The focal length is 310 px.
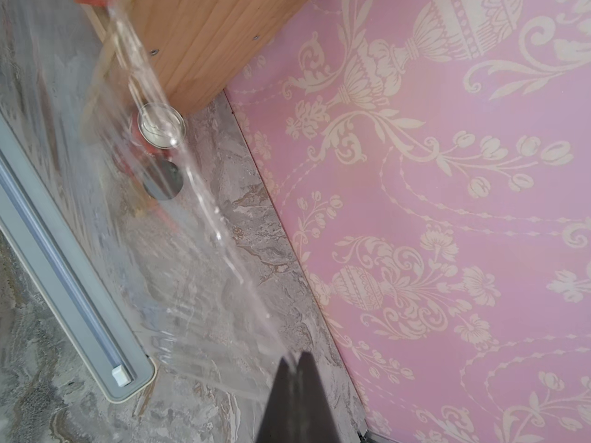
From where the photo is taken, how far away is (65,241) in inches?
12.97

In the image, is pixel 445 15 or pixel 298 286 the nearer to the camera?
pixel 445 15

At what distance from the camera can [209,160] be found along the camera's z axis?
0.517 m

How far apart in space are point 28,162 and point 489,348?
1.945 ft

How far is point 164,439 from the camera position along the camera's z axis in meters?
0.418

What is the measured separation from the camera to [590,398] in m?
0.371

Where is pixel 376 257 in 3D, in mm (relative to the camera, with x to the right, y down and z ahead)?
(125, 50, 491)

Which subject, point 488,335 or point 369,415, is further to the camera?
point 369,415

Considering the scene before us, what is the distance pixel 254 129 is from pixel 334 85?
191 mm

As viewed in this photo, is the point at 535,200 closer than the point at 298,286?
Yes

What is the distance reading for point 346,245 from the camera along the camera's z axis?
521mm

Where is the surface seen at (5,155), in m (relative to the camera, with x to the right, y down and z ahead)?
(-0.308, -0.066, 0.323)

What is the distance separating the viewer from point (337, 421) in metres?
0.611

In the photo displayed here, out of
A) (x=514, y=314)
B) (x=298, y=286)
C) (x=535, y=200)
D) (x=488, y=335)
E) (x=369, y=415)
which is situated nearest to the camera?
(x=535, y=200)

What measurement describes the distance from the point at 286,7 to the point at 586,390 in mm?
515

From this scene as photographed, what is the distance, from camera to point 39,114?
374 mm

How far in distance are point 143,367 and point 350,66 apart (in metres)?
0.411

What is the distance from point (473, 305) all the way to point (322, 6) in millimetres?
413

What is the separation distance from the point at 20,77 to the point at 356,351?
64.6 centimetres

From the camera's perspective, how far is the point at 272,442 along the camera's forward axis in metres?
0.067

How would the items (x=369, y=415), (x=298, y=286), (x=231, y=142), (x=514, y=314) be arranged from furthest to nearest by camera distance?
(x=369, y=415), (x=298, y=286), (x=231, y=142), (x=514, y=314)

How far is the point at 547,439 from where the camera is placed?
1.396 ft

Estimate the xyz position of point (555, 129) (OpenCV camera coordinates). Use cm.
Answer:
(24.7, -8.2, 29.2)
